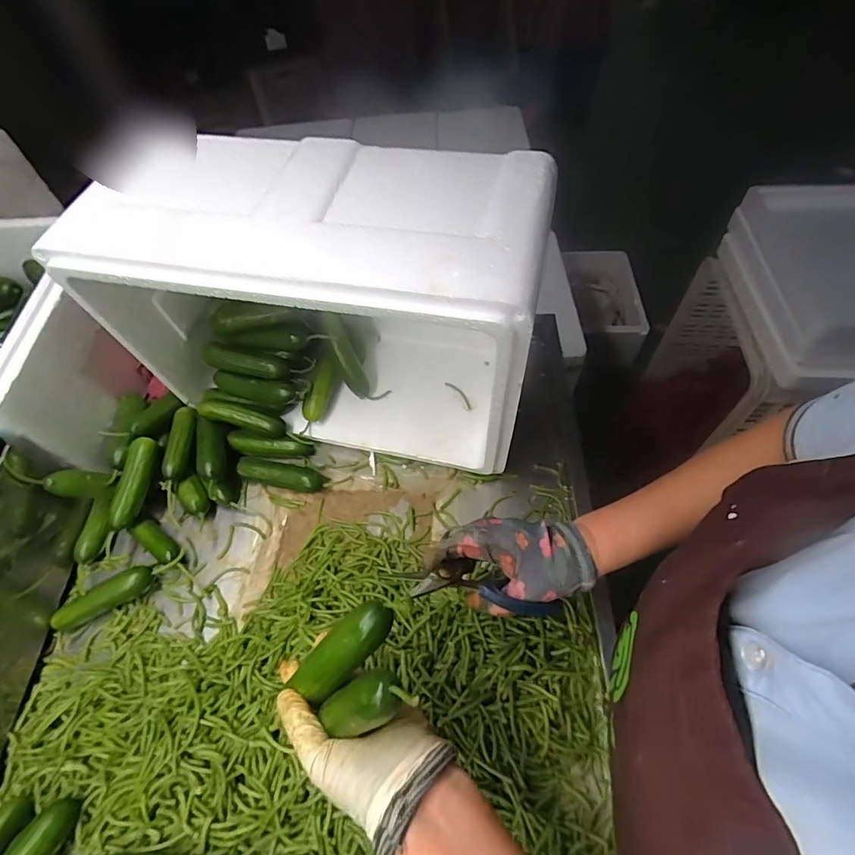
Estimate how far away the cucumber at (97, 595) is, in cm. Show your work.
Opposite edges: (49, 624), (153, 573)
True size: about 12.9 cm
Size in the image = sqrt((153 - 49)^2 + (624 - 573)^2) = 116 px
Focal length: about 450 px
Distance = focal length * true size / size in the image = 450 * 12.9 / 116 = 50.0 cm
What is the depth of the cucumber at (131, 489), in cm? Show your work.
Opposite edges: (149, 437), (119, 530)
True size: about 11.5 cm
Size in the image = sqrt((149 - 119)^2 + (530 - 437)^2) = 98 px
Distance = focal length * true size / size in the image = 450 * 11.5 / 98 = 52.8 cm
